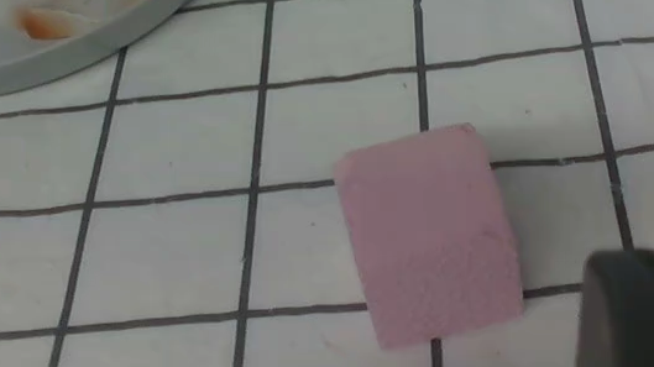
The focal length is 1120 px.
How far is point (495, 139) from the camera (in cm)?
30.5
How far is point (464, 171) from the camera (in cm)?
25.3
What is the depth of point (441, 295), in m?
0.25
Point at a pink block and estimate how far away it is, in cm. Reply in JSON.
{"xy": [434, 235], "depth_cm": 24.7}
